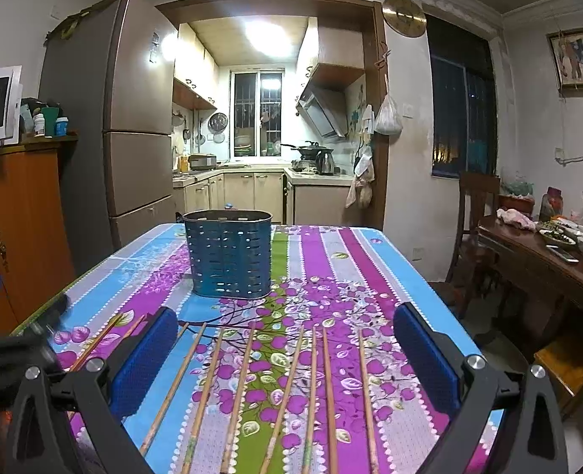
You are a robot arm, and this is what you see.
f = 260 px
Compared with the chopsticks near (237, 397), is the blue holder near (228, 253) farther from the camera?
Yes

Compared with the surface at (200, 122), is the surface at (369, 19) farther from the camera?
No

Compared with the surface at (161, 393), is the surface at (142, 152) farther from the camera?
Yes

